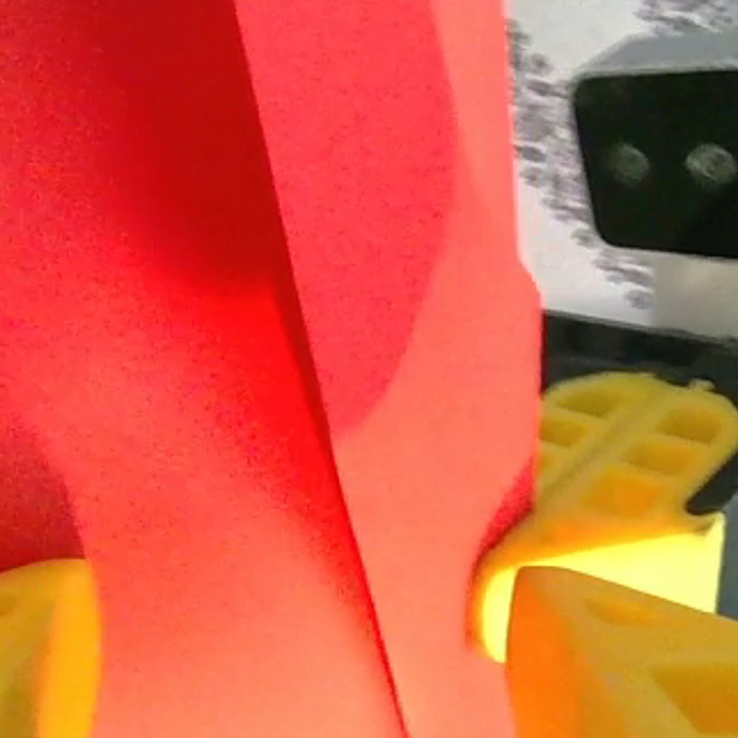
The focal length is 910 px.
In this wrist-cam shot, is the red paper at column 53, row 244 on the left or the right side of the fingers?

left

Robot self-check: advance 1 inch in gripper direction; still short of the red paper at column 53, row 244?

no

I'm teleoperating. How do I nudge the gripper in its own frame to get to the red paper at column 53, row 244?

left by 0.026 m; up by 0.035 m; forward by 0.015 m

